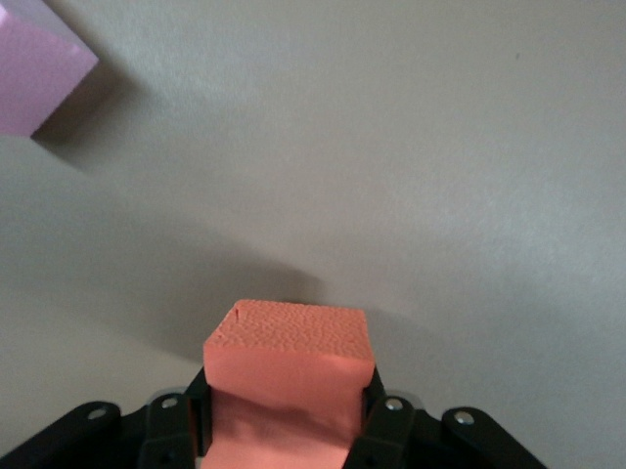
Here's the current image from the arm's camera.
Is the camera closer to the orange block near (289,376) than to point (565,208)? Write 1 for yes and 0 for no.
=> 1
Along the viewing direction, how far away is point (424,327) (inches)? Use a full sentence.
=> The z-distance from the camera to point (424,327) is 8.7 inches.
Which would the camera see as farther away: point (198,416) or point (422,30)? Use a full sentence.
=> Of point (198,416) and point (422,30), the more remote from the camera is point (422,30).
